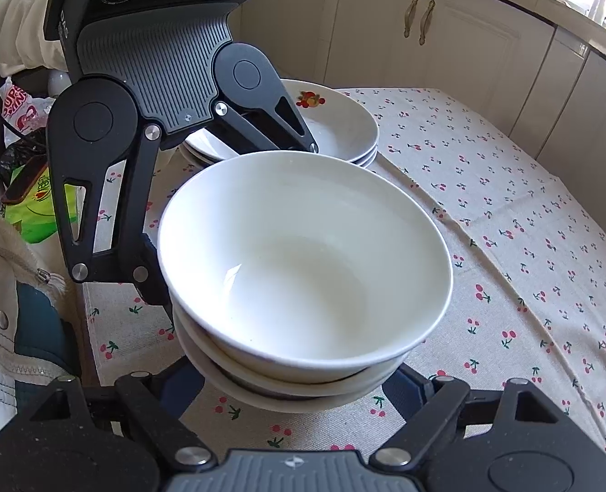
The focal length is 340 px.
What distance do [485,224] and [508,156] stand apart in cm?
20.5

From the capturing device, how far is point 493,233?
29.3 cm

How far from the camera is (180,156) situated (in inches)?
12.26

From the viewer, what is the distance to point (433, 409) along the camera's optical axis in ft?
0.23

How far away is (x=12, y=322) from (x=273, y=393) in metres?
0.20

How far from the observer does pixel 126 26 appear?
0.11m

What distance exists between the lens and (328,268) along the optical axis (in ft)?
0.51

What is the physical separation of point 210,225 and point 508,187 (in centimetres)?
37.0

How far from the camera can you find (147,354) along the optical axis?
0.17 m

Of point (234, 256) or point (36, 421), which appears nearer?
point (36, 421)

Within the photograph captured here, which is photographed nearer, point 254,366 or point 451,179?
point 254,366

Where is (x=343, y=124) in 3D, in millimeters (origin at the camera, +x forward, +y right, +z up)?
(334, 42, 126)

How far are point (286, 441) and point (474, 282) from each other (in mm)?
187

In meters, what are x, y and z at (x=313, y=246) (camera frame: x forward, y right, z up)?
(0.157, 0.005, 0.000)

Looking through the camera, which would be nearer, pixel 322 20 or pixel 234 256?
pixel 234 256

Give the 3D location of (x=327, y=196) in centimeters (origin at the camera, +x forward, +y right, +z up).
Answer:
(15.5, 1.1, 2.3)

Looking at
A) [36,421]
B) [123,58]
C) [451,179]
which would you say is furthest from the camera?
[451,179]

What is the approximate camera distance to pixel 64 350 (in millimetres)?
192

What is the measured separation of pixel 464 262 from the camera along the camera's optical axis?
0.850 feet

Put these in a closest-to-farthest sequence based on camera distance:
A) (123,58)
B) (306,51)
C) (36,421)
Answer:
1. (36,421)
2. (123,58)
3. (306,51)

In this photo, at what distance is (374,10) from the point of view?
857mm

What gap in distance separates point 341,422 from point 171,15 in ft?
0.73

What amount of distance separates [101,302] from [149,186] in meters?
0.11
